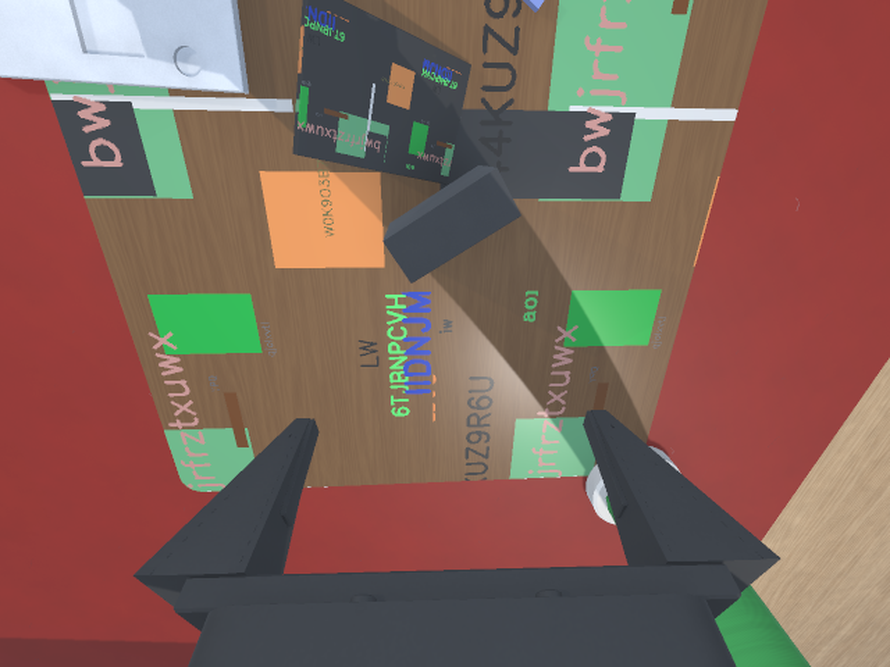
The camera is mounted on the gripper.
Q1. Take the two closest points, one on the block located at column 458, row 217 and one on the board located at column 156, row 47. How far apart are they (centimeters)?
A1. roughly 11.5 cm

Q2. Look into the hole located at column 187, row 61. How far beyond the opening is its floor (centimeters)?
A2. roughly 0.3 cm

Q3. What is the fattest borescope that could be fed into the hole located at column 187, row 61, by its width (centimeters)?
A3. roughly 1.5 cm

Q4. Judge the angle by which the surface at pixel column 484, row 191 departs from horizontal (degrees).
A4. roughly 0 degrees

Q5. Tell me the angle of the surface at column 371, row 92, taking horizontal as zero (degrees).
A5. roughly 37 degrees

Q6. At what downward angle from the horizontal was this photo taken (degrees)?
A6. roughly 66 degrees

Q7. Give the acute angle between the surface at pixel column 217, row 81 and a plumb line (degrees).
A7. roughly 89 degrees

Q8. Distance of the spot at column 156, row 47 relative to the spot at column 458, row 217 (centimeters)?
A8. roughly 20.1 cm

